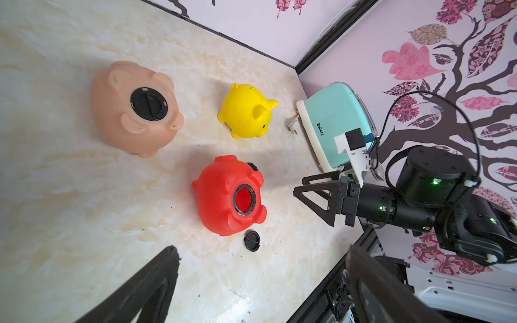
Prompt: Excluding the object nearer the right edge of the view, which one remains, the peach-pink piggy bank or the yellow pig? Format: JSON
Response: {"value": "the peach-pink piggy bank"}

Prompt: If a laser pointer's dot moved from the yellow pig to the peach-pink piggy bank on a screen displaying this picture, would it travel left or right? Format: JSON
Response: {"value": "left"}

